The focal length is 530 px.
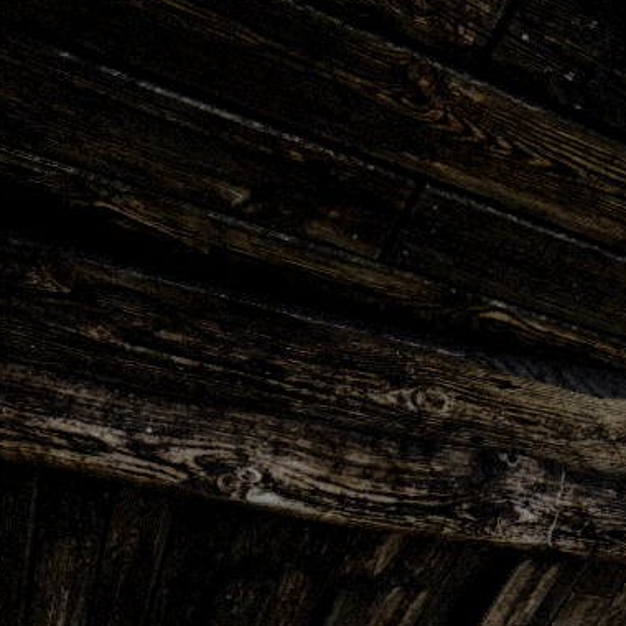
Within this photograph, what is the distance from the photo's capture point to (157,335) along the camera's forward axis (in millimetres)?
1673

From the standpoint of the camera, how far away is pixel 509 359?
1762mm

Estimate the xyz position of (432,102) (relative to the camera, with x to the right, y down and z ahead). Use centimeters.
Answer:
(30, -52, 127)

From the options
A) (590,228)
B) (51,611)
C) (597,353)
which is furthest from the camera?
(51,611)

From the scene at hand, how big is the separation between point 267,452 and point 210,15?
130 centimetres

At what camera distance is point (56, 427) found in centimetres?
174

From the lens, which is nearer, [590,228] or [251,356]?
[590,228]

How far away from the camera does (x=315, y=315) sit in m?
1.68

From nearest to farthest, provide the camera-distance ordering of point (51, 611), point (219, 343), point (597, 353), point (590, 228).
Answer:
1. point (590, 228)
2. point (219, 343)
3. point (597, 353)
4. point (51, 611)

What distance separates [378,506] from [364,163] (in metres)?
1.20

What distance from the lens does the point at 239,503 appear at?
1925 millimetres

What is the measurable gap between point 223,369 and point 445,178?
91 cm

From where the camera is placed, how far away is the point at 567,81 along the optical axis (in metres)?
1.22

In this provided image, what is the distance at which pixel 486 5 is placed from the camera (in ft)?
3.70

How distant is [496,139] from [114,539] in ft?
6.63

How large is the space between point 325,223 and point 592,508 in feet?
5.04

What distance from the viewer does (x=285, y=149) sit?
4.50 ft

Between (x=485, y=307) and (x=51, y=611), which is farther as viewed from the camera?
(x=51, y=611)

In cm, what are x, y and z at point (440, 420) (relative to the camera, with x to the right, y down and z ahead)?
(46, 38, 185)

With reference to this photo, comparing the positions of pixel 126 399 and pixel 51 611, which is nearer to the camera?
pixel 126 399

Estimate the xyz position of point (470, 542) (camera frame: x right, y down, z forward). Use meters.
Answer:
(0.66, 0.96, 2.19)

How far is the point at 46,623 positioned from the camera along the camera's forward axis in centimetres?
244

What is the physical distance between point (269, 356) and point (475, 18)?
1113 millimetres
